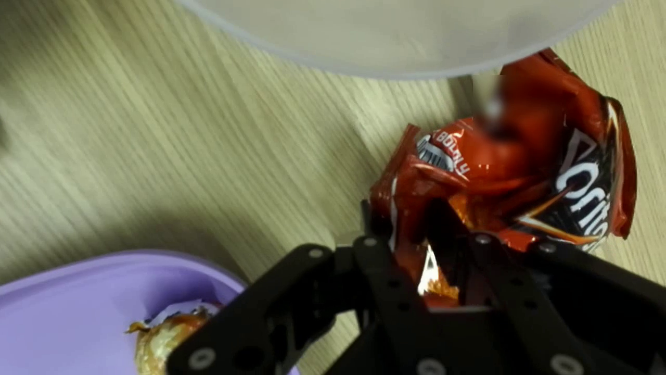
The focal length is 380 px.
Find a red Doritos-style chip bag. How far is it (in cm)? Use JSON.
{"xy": [530, 168], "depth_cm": 15.1}
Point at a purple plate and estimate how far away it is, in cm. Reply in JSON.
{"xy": [70, 308], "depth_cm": 18.1}
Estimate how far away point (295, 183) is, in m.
0.19
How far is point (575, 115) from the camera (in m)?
0.14
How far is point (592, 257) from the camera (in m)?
0.12
